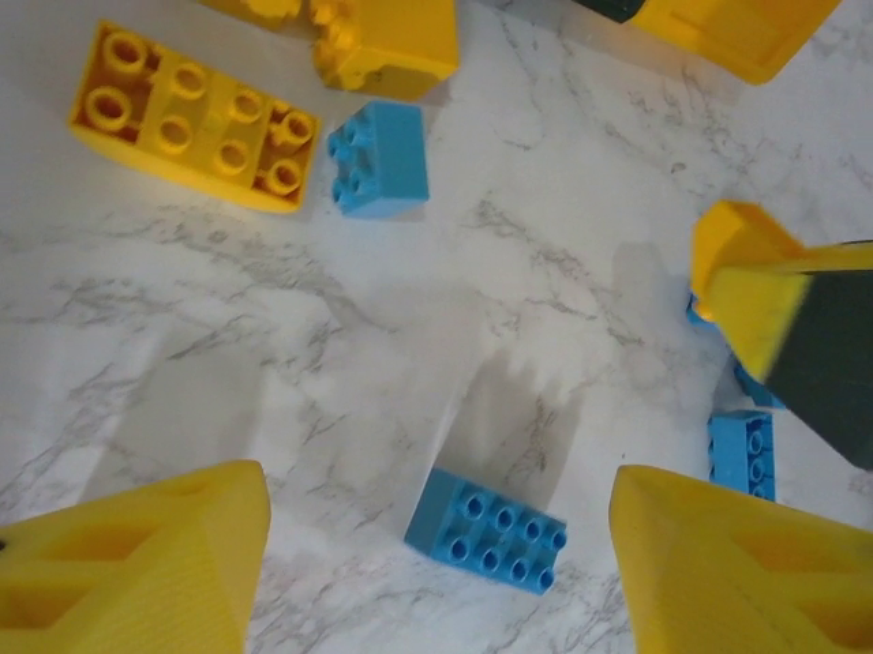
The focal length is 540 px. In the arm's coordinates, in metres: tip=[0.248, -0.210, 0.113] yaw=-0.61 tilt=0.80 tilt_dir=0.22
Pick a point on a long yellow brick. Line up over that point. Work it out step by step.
Long yellow brick: pixel (193, 115)
Where the gripper would land: (269, 420)
Error right in the image ~ -0.031 m
Error up in the image ~ 0.091 m
Image right, in the arm's axes = (cos(yaw), sin(yaw)) = (cos(-0.61), sin(-0.61)) = (0.820, -0.573)
Image up, in the arm's axes = (-sin(yaw), cos(yaw)) = (0.573, 0.820)
Move = error right * image right + error up * image up = -0.031 * (0.820, -0.573) + 0.091 * (0.573, 0.820) = (0.027, 0.092) m
New position = tip + move = (0.248, -0.210) + (0.027, 0.092) = (0.275, -0.118) m
Length of the move = sqrt(0.027**2 + 0.092**2) = 0.096 m
Lined up already (within 0.02 m)? 0.096 >= 0.02, so no
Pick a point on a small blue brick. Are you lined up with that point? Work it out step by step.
Small blue brick: pixel (378, 156)
Where the gripper would land: (269, 420)
Error right in the image ~ 0.023 m
Error up in the image ~ 0.086 m
Image right, in the arm's axes = (cos(yaw), sin(yaw)) = (cos(-0.61), sin(-0.61)) = (0.820, -0.573)
Image up, in the arm's axes = (-sin(yaw), cos(yaw)) = (0.573, 0.820)
Move = error right * image right + error up * image up = 0.023 * (0.820, -0.573) + 0.086 * (0.573, 0.820) = (0.068, 0.057) m
New position = tip + move = (0.248, -0.210) + (0.068, 0.057) = (0.316, -0.153) m
Length of the move = sqrt(0.068**2 + 0.057**2) = 0.089 m
Lined up (within 0.02 m)? 0.089 >= 0.02, so no
